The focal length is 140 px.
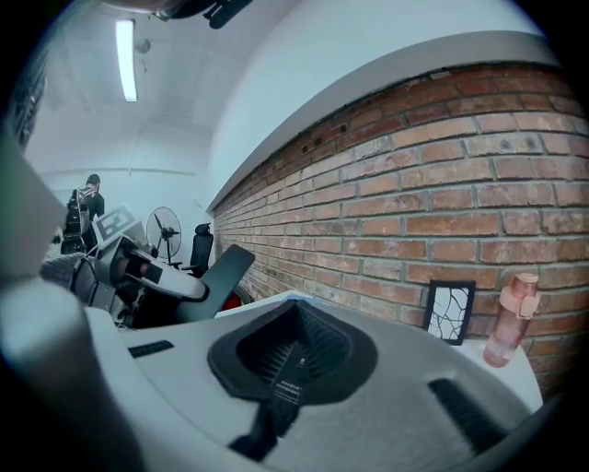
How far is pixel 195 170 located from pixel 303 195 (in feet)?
8.945

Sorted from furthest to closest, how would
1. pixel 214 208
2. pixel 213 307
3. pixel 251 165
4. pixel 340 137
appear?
pixel 214 208, pixel 251 165, pixel 340 137, pixel 213 307

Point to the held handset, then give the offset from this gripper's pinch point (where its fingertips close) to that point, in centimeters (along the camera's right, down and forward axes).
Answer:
(222,272), offset (-9.1, -0.1, 6.0)

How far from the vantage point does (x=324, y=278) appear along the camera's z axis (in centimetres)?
49.2

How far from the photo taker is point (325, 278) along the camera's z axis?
0.488m

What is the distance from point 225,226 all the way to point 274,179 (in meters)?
1.182

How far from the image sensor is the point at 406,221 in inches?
11.59

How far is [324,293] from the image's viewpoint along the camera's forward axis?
49.0 centimetres

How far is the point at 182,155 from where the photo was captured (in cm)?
197.8

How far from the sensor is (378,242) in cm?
35.0

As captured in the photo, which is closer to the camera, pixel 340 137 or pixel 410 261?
pixel 410 261

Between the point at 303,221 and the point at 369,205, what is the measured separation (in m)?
0.279

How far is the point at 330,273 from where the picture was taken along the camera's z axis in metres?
0.472

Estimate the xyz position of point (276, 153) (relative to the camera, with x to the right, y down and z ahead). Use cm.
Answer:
(-11.5, -45.0, 71.9)

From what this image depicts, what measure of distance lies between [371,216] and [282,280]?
0.524 meters

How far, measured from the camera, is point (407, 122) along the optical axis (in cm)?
25.6

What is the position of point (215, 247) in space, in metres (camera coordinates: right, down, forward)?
(-1.347, 0.239, 2.112)

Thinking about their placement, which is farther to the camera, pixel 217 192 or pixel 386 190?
pixel 217 192
